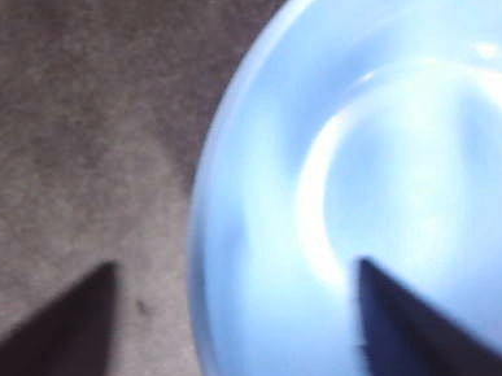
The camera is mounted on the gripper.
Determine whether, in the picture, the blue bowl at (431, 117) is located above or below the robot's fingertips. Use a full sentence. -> The blue bowl at (431, 117) appears above the robot's fingertips in the picture.
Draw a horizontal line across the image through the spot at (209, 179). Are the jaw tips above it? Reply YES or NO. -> NO.
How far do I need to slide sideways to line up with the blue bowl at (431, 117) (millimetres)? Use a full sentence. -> The lateral move that lines the hand up with the blue bowl at (431, 117) is 50 mm right.
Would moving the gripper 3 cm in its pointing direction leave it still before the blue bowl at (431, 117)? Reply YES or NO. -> YES.
